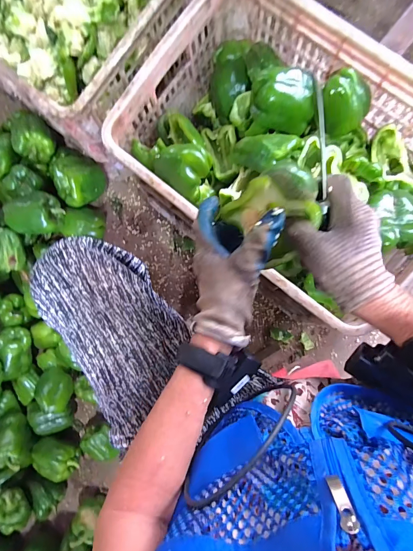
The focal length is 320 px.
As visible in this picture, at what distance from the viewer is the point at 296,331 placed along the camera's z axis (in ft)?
2.474

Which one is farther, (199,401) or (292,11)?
(292,11)

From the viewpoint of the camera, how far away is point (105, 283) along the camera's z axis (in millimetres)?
409

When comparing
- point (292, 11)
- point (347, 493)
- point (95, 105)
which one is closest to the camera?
point (347, 493)

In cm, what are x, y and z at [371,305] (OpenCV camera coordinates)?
(14.9, 3.0, 30.6)

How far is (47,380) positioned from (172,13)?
75.9cm

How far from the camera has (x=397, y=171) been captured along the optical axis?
1.954ft

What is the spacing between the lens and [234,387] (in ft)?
1.194

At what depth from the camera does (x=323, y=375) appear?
434 mm

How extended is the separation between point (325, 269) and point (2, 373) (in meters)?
0.687

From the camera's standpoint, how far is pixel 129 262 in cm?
47.1

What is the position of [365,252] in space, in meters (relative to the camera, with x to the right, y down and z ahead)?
(0.142, -0.018, 0.307)

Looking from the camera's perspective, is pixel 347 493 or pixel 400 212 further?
pixel 400 212

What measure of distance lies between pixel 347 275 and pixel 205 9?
1.666 ft

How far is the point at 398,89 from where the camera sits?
0.537 m

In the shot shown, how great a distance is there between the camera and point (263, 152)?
52.9 centimetres

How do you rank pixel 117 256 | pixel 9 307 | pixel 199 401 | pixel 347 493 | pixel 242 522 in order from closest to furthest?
pixel 347 493, pixel 242 522, pixel 199 401, pixel 117 256, pixel 9 307

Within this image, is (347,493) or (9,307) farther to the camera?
(9,307)

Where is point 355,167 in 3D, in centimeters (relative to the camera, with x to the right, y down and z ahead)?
(22.1, -15.9, 52.4)

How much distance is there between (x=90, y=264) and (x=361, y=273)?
1.016 feet

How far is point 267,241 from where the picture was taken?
1.044 ft

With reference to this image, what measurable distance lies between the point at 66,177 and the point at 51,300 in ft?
1.409

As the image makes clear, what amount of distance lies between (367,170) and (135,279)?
0.382 meters
